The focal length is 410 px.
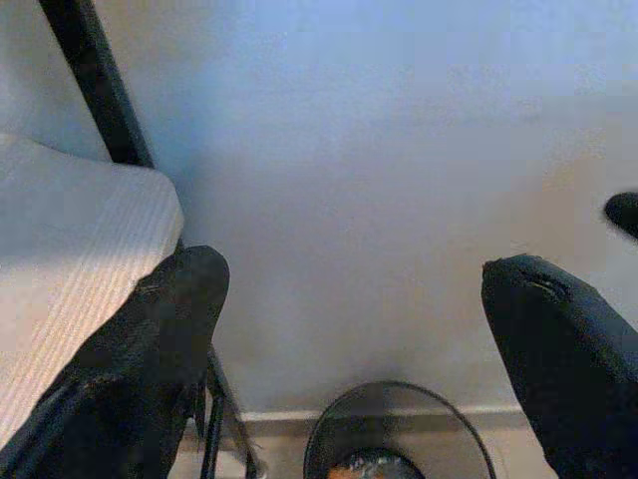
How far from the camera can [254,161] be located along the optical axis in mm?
356

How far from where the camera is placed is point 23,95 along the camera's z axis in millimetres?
290

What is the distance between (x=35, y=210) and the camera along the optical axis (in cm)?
23.5

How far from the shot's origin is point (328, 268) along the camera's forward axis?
1.535ft

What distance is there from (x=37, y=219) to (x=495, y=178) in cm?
36.2

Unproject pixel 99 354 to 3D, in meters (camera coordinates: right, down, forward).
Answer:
(-0.034, 0.017, 0.062)

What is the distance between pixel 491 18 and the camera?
279 millimetres

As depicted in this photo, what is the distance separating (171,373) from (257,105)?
0.280 meters

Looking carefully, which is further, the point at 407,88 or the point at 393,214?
the point at 393,214

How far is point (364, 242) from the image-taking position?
0.440 m

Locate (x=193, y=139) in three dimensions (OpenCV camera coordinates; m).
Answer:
(-0.106, -0.084, 0.335)

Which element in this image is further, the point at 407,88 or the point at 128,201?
the point at 407,88

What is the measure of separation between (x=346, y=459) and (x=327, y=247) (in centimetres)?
51.1

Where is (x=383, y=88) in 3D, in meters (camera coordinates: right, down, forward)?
(0.048, -0.118, 0.312)

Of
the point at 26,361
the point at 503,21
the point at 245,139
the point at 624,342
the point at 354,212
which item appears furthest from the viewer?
the point at 354,212

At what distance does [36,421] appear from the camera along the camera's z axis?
0.054 m

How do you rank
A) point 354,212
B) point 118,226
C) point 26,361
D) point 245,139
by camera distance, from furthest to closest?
point 354,212 → point 245,139 → point 118,226 → point 26,361

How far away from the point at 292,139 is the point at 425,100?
0.112 m

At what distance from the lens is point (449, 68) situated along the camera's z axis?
30.3 centimetres

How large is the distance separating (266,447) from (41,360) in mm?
722

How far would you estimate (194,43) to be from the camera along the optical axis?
0.282m

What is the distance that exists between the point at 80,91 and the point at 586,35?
36.8 cm

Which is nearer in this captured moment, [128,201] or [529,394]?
[529,394]
